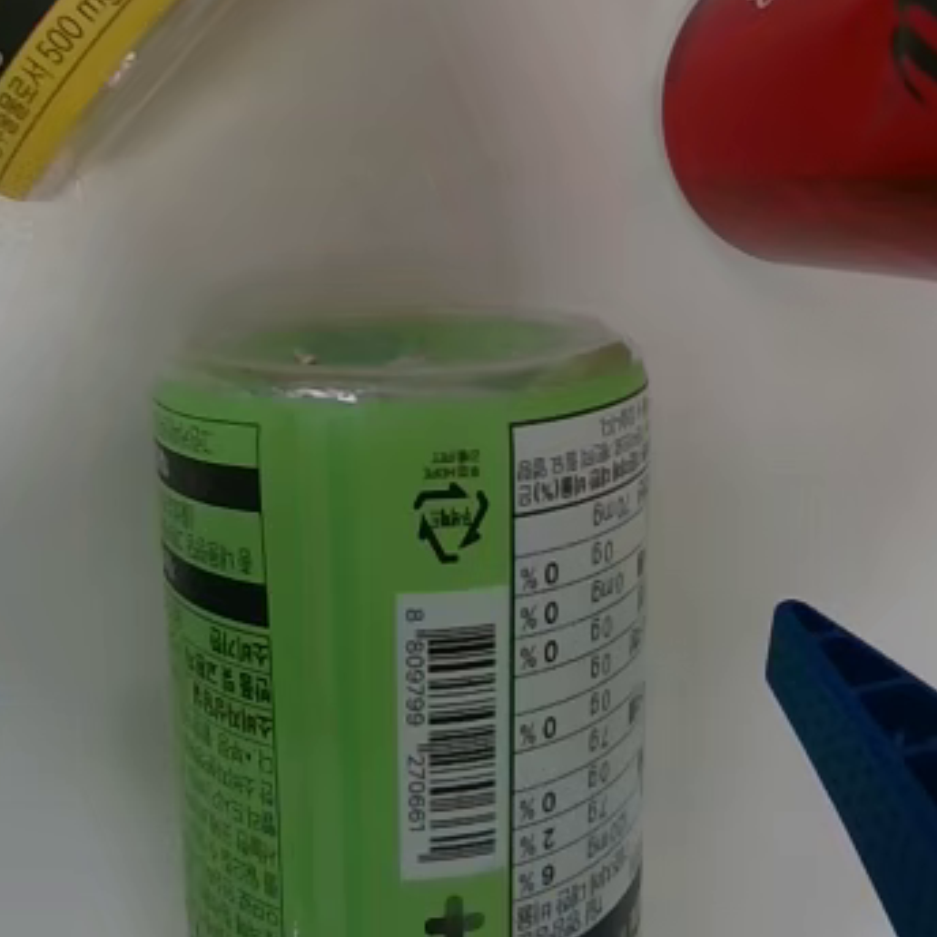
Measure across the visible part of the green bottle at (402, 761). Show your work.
Actual size ~ 5.8 cm
Endpoints: (178, 761), (641, 761)
Apparent size = 641 - 178 = 463 px
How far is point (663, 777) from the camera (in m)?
0.198
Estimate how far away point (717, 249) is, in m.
0.184
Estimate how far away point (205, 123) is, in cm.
16.2
